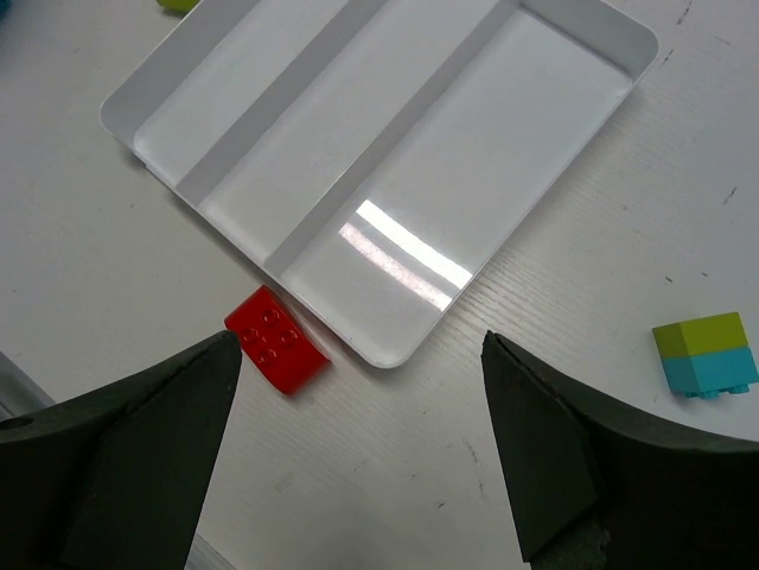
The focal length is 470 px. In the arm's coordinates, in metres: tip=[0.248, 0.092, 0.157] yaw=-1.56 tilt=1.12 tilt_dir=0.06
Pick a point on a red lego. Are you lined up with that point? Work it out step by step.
Red lego: at (278, 347)
Where the gripper would land if lowered vertically: (387, 369)
Offset right in the picture ≈ -0.062 m
Offset up in the picture ≈ 0.012 m
Picture right, in the arm's axes = (cos(yaw), sin(yaw)) = (cos(-1.56), sin(-1.56)) = (0.011, -1.000)
Picture up, in the arm's axes = (-sin(yaw), cos(yaw)) = (1.000, 0.011)
Move = offset right × picture right + offset up × picture up = -0.062 × (0.011, -1.000) + 0.012 × (1.000, 0.011) = (0.011, 0.062) m
Target = tip + move = (0.248, 0.092) + (0.011, 0.062) = (0.259, 0.154) m
Distance to move = √(0.011² + 0.062²) = 0.063 m
Lined up (within 0.02 m)? 0.063 ≥ 0.02, so no
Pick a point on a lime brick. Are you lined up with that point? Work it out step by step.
Lime brick: at (718, 333)
Where the gripper would land if lowered vertically: (387, 369)
Offset right in the picture ≈ 0.179 m
Offset up in the picture ≈ 0.019 m
Picture right, in the arm's axes = (cos(yaw), sin(yaw)) = (cos(-1.56), sin(-1.56)) = (0.011, -1.000)
Picture up, in the arm's axes = (-sin(yaw), cos(yaw)) = (1.000, 0.011)
Move = offset right × picture right + offset up × picture up = 0.179 × (0.011, -1.000) + 0.019 × (1.000, 0.011) = (0.021, -0.179) m
Target = tip + move = (0.248, 0.092) + (0.021, -0.179) = (0.269, -0.087) m
Distance to move = √(0.021² + (-0.179)²) = 0.180 m
Lined up (within 0.02 m)? 0.180 ≥ 0.02, so no
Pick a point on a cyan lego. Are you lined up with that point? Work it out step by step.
Cyan lego: at (726, 371)
Where the gripper would land if lowered vertically: (387, 369)
Offset right in the picture ≈ 0.181 m
Offset up in the picture ≈ -0.001 m
Picture right, in the arm's axes = (cos(yaw), sin(yaw)) = (cos(-1.56), sin(-1.56)) = (0.011, -1.000)
Picture up, in the arm's axes = (-sin(yaw), cos(yaw)) = (1.000, 0.011)
Move = offset right × picture right + offset up × picture up = 0.181 × (0.011, -1.000) + (-0.001) × (1.000, 0.011) = (0.001, -0.181) m
Target = tip + move = (0.248, 0.092) + (0.001, -0.181) = (0.249, -0.089) m
Distance to move = √(0.001² + (-0.181)²) = 0.181 m
Lined up (within 0.02 m)? 0.181 ≥ 0.02, so no
